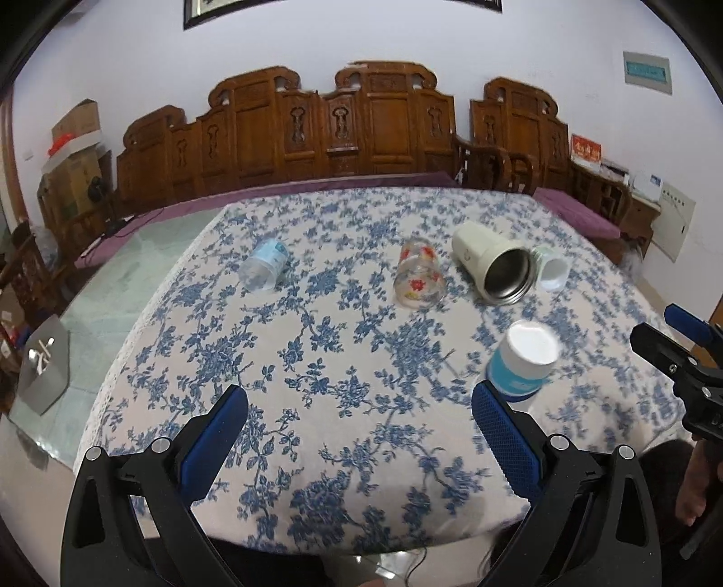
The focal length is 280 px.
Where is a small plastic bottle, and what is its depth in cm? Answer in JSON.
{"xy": [260, 272], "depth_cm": 37.7}
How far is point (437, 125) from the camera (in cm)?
117.9
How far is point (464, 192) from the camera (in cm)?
74.8
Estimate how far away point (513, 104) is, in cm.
107.9
